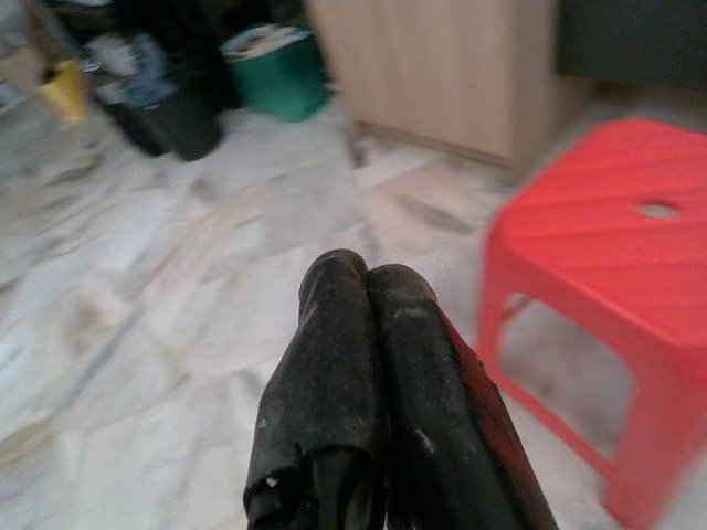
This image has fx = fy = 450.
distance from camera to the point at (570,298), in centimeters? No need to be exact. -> 46
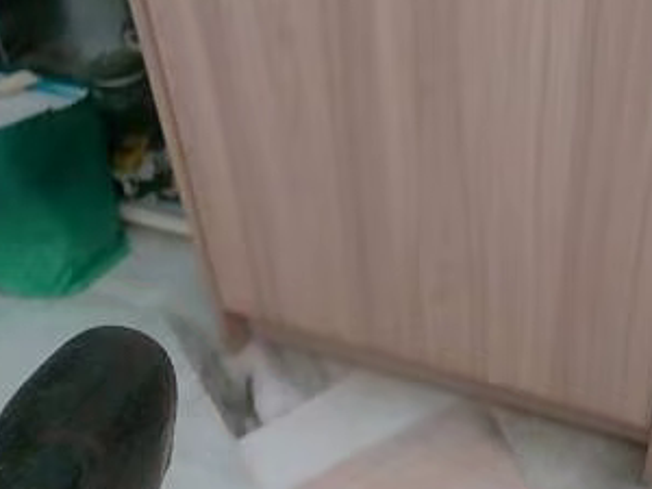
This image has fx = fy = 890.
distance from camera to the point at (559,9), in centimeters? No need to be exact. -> 71
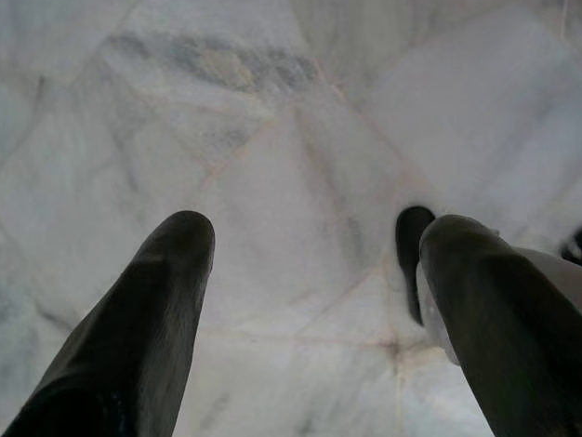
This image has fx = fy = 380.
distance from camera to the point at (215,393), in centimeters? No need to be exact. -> 69
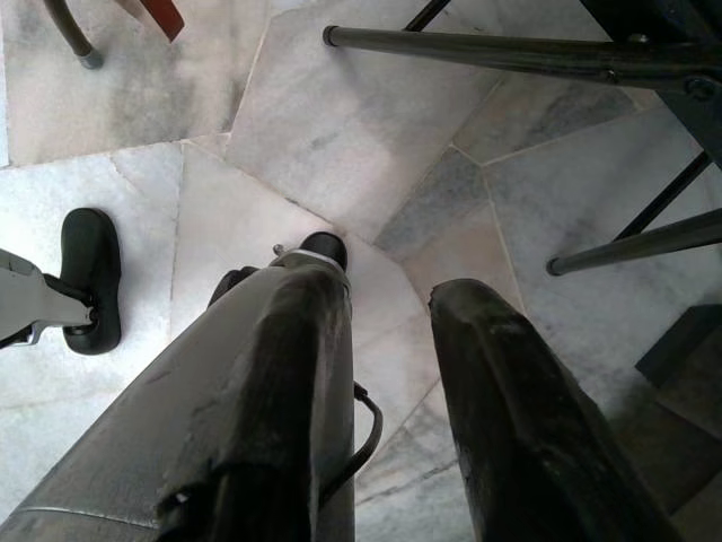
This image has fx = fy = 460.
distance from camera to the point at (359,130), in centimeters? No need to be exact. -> 62
